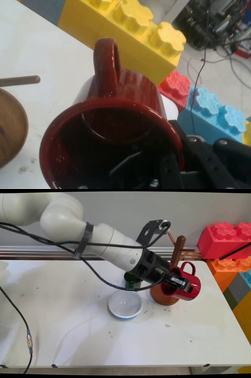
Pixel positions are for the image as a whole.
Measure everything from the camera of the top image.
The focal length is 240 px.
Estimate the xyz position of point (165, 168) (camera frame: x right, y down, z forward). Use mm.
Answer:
(18, 34, 109)

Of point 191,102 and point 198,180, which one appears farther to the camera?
point 191,102

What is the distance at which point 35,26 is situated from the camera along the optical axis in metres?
0.532

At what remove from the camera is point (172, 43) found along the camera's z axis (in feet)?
2.745

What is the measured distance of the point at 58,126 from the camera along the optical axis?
0.129 m

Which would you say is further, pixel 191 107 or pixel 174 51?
pixel 191 107

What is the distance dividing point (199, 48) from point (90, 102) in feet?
6.240

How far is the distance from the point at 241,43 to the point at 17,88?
86.28 inches

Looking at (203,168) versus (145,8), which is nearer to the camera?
(203,168)

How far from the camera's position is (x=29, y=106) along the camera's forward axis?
0.429 metres

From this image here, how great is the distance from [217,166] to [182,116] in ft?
2.956

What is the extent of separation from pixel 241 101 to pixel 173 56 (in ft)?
3.856

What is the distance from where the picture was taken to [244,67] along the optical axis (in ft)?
6.911

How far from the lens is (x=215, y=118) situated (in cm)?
99.6

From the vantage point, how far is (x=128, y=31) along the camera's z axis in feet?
2.717

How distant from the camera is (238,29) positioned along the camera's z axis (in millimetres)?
2053

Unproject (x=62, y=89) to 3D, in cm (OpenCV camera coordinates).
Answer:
(-12.8, -0.9, 48.0)
